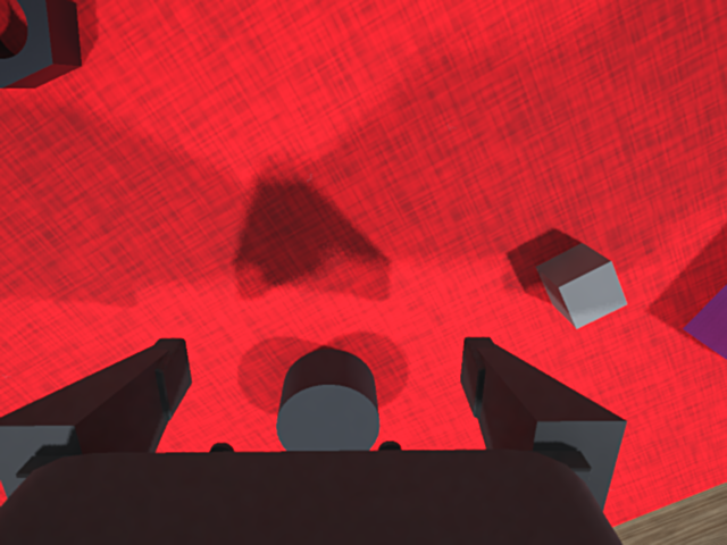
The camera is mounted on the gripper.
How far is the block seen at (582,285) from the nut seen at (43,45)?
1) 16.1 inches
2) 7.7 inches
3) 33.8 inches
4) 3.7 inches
2)
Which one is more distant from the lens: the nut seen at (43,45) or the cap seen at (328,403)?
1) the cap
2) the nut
1)
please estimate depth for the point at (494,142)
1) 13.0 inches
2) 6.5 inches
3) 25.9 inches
2)
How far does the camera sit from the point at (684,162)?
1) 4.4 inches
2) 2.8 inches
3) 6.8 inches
3)
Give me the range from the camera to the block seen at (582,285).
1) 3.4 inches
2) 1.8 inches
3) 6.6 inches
3)
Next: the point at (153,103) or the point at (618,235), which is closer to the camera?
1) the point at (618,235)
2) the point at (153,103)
2)
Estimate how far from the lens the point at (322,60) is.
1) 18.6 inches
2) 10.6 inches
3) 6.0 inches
3)
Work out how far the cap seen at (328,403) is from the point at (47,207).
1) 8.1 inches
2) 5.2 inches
2)
